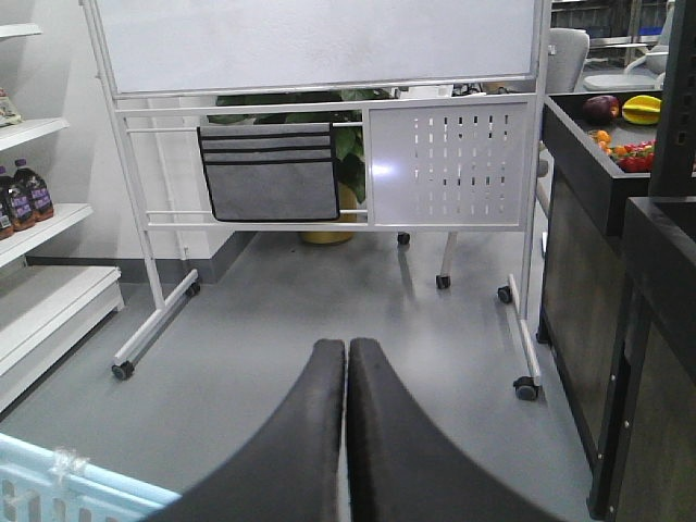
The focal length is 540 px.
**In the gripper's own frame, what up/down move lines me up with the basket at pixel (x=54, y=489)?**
0.194 meters down.

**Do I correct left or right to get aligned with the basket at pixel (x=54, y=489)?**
Left.

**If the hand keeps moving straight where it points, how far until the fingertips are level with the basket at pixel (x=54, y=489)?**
About 0.161 meters.

